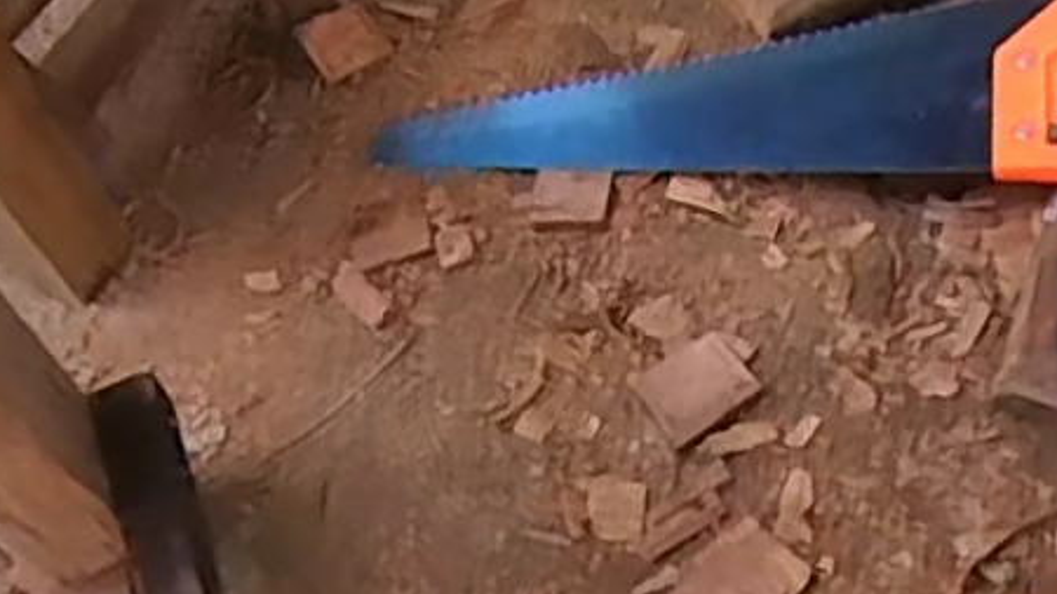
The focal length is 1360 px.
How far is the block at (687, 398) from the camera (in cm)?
60.1
